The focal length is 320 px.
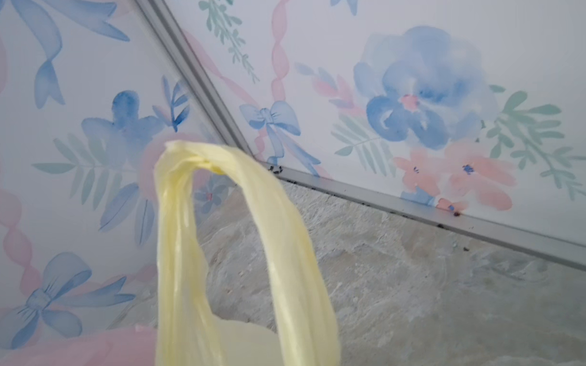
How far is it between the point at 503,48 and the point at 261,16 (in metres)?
0.289

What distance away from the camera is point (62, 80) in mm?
479

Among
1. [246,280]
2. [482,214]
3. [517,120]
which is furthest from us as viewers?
[246,280]

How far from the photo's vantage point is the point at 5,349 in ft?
1.584

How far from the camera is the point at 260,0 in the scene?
0.414 m

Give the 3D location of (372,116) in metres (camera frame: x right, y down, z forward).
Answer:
(0.103, -0.079, 0.409)

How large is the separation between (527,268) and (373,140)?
22.9cm

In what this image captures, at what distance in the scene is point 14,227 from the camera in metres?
0.472

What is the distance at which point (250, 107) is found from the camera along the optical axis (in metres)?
0.587

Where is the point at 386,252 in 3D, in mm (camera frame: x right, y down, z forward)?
(120, 83, 400)

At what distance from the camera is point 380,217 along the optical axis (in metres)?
0.441

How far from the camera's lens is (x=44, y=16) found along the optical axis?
454mm

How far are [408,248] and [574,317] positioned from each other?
17.2cm

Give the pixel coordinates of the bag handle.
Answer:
(202,312)

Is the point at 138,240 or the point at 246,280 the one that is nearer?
the point at 246,280

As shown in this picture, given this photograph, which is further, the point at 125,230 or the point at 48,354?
the point at 125,230

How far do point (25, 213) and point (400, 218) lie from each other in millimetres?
511

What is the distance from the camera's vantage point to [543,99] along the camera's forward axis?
26.3cm
